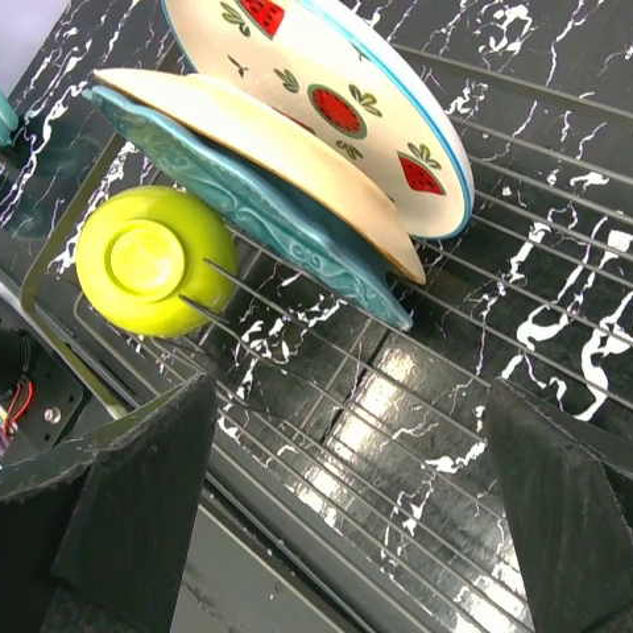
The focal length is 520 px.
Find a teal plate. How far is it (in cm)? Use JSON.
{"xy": [232, 191], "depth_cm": 35.2}
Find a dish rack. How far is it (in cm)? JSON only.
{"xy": [607, 297], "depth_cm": 31.5}
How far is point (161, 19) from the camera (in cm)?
54.4
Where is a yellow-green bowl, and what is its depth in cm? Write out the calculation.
Position in the image: (144, 244)
Edges: (77, 261), (235, 261)
Size in pixels = 235 − 77 = 158 px
Physical size ≈ 10.2 cm
Depth = focal length × physical size ÷ size in pixels = 520 × 10.2 ÷ 158 = 33.6 cm
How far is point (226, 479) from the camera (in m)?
0.384
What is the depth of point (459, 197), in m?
0.265
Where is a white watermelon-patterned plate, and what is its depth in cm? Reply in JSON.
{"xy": [280, 52], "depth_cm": 27.2}
